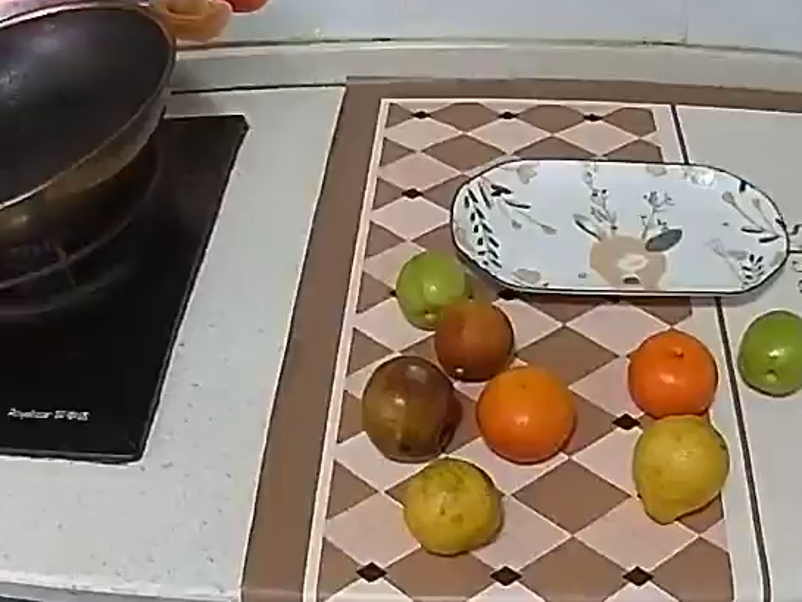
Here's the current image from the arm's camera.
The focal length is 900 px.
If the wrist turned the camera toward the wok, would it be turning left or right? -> Left.
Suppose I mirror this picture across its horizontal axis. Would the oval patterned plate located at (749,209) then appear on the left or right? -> Right.
